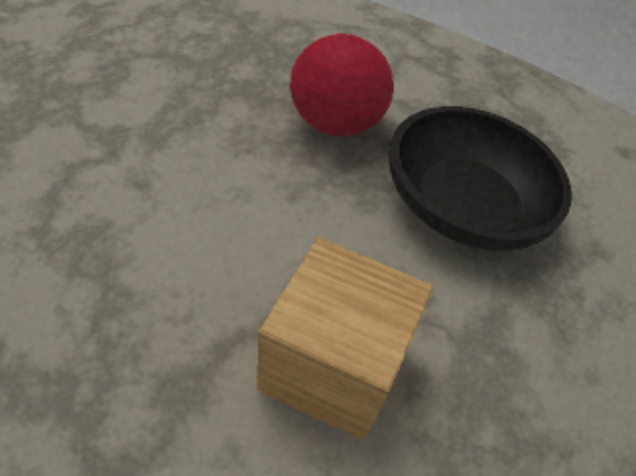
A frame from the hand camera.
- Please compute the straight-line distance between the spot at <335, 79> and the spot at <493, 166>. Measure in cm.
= 10.3
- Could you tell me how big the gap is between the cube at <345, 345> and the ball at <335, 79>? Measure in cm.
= 9.8
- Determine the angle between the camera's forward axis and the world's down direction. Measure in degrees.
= 41
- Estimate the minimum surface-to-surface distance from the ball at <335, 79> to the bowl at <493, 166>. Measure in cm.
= 1.2
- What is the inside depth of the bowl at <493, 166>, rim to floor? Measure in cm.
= 2.1
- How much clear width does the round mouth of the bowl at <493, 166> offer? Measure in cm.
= 8.8
